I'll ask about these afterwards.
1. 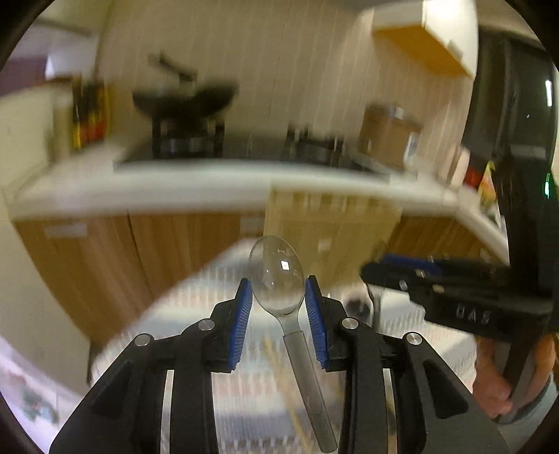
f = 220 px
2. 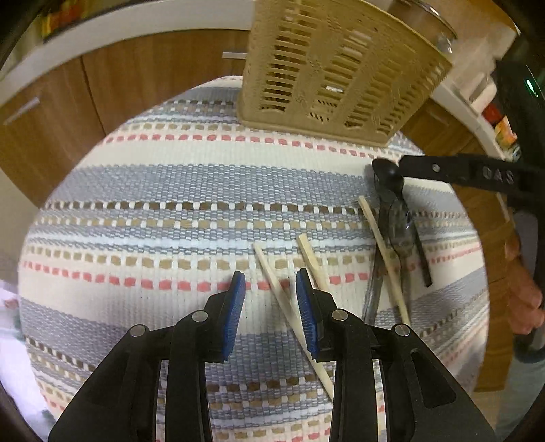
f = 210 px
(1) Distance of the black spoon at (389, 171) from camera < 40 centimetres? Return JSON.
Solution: {"value": true}
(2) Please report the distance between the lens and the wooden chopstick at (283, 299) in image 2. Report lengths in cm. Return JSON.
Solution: {"value_cm": 13.1}
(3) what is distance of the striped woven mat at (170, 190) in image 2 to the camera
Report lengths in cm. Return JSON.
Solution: {"value_cm": 14.3}
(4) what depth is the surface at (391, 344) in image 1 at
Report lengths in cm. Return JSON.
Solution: {"value_cm": 6.7}
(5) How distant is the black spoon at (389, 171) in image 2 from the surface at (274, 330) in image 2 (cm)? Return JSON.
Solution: {"value_cm": 17.2}
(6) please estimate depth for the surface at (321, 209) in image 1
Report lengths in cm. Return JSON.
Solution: {"value_cm": 24.1}
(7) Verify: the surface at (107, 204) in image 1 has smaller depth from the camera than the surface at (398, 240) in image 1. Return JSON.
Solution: {"value": true}
